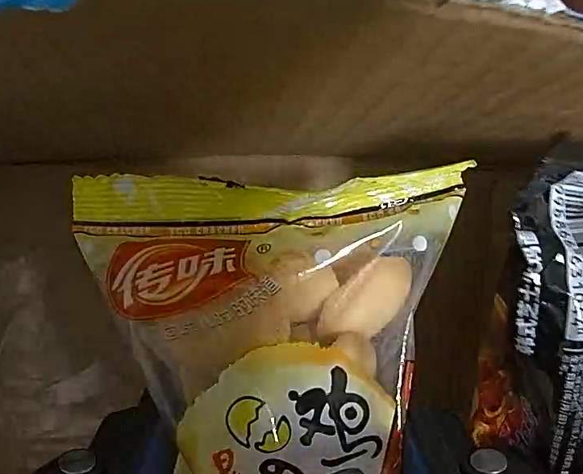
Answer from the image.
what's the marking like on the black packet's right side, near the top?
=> a barcode
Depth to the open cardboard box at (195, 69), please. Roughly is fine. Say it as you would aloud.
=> Nine centimetres.
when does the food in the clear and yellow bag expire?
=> can't tell from the photo
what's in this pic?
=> A gripper's-eye view into a cardboard box holding a clear and yellow snack bag with Chinese text and a black packet at the right.
